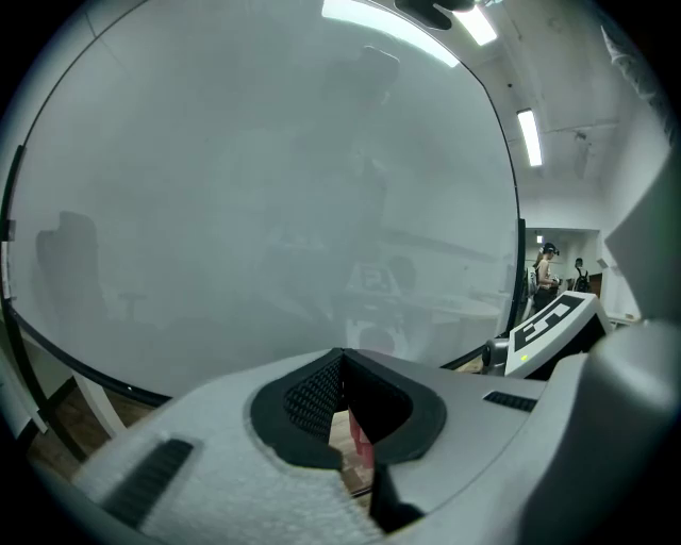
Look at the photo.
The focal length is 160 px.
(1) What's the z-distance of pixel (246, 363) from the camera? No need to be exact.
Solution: Looks like 11 centimeters.
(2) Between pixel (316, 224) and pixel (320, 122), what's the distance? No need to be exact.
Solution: It comes to 10 centimeters.
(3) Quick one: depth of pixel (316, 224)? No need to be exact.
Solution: Close to 13 centimeters.
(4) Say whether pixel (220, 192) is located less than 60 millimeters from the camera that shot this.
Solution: No
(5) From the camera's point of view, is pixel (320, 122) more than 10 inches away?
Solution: No
